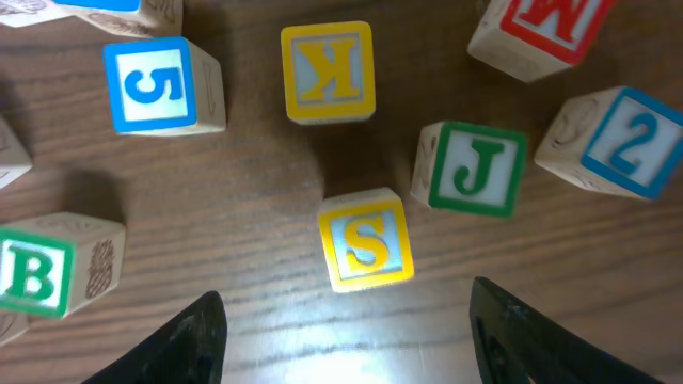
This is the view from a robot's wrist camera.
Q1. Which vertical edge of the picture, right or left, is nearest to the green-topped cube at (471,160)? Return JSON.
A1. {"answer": "right"}

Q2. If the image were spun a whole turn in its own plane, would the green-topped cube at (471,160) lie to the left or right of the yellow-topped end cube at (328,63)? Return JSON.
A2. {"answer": "right"}

